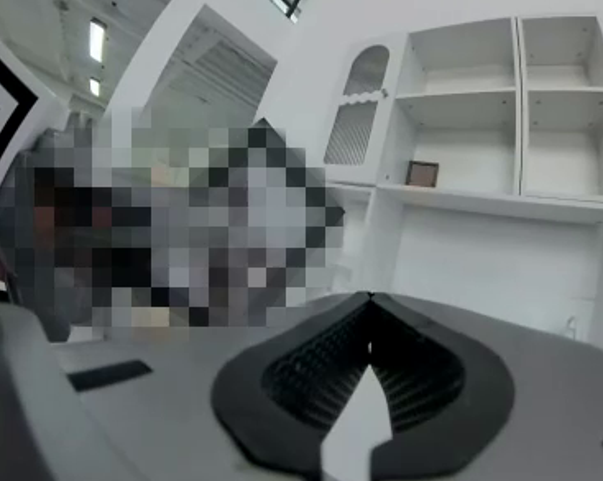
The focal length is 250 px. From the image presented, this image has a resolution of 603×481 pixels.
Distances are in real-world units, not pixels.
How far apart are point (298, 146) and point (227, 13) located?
4.187 feet

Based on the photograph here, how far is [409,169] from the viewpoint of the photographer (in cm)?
83.8

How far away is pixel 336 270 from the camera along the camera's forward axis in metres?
1.084

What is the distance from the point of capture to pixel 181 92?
8.283 feet

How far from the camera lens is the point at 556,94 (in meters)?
0.338

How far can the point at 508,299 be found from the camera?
611 millimetres

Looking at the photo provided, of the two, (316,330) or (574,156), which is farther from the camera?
(574,156)

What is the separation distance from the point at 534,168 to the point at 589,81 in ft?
1.341

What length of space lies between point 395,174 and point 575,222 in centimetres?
60.7

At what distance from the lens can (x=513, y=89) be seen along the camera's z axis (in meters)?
0.410

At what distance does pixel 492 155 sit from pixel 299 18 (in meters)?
2.176

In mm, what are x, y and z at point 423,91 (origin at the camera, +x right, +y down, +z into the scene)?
(482, -611, 810)

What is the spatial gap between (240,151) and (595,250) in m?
0.921

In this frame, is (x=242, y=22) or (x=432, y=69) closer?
(x=432, y=69)

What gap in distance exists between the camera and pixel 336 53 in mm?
1278

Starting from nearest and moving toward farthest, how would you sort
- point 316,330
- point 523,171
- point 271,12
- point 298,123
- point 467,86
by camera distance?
point 316,330 → point 523,171 → point 467,86 → point 298,123 → point 271,12

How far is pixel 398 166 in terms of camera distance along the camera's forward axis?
77.5cm

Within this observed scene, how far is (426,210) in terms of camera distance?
2.704 ft

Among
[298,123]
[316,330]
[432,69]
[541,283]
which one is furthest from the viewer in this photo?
[298,123]

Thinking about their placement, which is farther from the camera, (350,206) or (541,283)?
(350,206)

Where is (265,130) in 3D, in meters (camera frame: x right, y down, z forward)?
(-0.030, -0.081, 0.178)

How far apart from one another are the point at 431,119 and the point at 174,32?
1728mm

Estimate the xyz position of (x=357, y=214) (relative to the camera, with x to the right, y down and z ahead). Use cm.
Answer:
(22.7, -10.5, 101.0)
